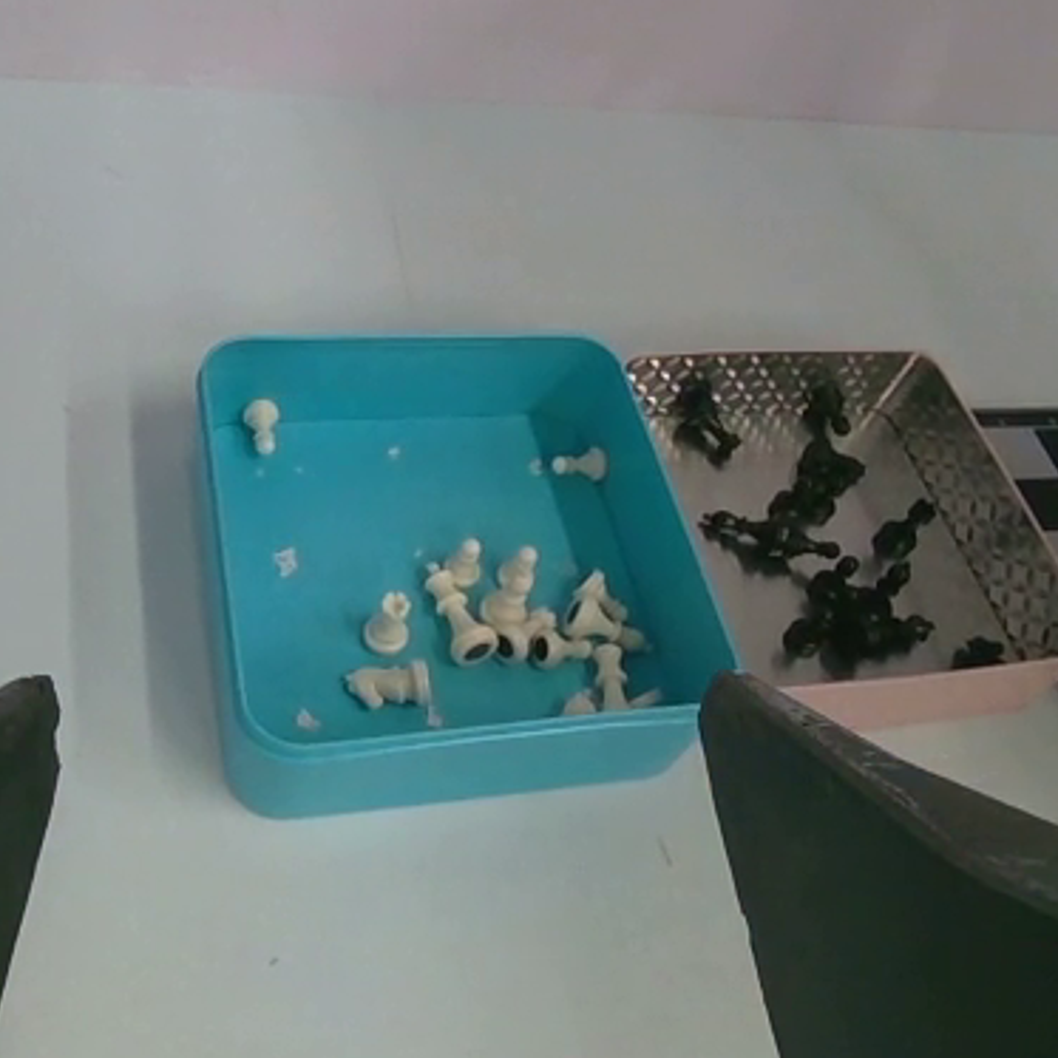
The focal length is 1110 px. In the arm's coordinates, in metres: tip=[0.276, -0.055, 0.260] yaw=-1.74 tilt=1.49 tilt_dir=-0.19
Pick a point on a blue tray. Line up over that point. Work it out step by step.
Blue tray: pixel (418, 446)
Going straight down, the gripper lands at: (262, 1041)
Offset right in the picture ≈ 0.057 m
Offset up in the picture ≈ 0.253 m
Picture right, in the arm's axes = (cos(yaw), sin(yaw)) = (cos(-1.74), sin(-1.74)) = (-0.168, -0.986)
Picture up, in the arm's axes = (-sin(yaw), cos(yaw)) = (0.986, -0.168)
Move = offset right * picture right + offset up * picture up = 0.057 * (-0.168, -0.986) + 0.253 * (0.986, -0.168) = (0.240, -0.099) m
New position = tip + move = (0.276, -0.055) + (0.240, -0.099) = (0.516, -0.154) m
Length of the move = sqrt(0.240^2 + (-0.099)^2) = 0.260 m
Lined up before moving (within 0.02 m)? 0.260 >= 0.02, so no
